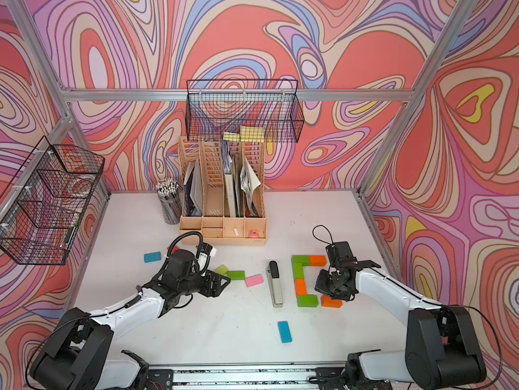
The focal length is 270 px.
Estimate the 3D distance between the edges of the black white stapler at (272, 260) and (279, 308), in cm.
15.6
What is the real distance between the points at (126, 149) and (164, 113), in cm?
23.2
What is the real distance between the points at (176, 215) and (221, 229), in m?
0.20
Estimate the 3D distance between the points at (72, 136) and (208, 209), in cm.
59.0
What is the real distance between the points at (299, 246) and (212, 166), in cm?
50.0
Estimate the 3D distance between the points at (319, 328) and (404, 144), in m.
0.74
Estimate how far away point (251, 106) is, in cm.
97.9
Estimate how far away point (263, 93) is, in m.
0.89
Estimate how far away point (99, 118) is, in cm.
98.8
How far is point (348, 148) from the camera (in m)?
1.11
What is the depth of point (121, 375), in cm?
58.5
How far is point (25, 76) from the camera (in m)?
0.77
